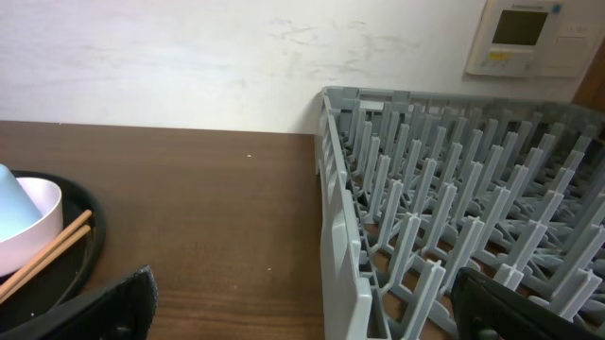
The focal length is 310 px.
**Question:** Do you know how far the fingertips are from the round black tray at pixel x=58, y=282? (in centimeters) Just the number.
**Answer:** 30.1

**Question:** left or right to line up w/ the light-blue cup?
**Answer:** left

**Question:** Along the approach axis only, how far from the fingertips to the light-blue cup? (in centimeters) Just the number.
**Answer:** 17.4

